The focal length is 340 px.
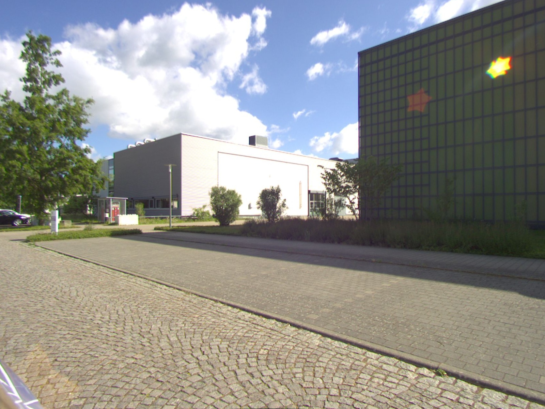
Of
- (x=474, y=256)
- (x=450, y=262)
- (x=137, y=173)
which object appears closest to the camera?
(x=450, y=262)

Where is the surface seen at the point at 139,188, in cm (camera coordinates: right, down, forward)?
(-1587, -186, 4041)

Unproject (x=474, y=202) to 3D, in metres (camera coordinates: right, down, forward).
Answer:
(9.47, -0.07, 15.95)

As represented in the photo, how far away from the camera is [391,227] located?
11.8m

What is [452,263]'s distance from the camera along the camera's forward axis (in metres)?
7.60

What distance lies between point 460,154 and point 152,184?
31.3 meters

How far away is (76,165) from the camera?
25948mm

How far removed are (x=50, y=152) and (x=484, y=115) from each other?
2779 cm

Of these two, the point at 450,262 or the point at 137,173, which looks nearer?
the point at 450,262

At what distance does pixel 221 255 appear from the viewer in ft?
32.4

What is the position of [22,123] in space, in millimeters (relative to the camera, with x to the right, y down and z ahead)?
(-15852, -5011, 21569)

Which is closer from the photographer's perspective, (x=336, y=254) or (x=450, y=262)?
(x=450, y=262)

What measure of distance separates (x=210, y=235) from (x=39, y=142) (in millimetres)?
14924

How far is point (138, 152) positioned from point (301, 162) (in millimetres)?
21427

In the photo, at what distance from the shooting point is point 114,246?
12.8 m

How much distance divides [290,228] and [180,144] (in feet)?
76.1

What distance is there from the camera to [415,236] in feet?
35.9

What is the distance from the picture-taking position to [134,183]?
4133 cm

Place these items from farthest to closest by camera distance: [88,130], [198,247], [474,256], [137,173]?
[137,173] → [88,130] → [198,247] → [474,256]

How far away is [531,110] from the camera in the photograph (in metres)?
14.5

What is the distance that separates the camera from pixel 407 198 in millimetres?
18039

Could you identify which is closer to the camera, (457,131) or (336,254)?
(336,254)

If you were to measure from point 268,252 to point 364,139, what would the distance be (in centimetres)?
1213
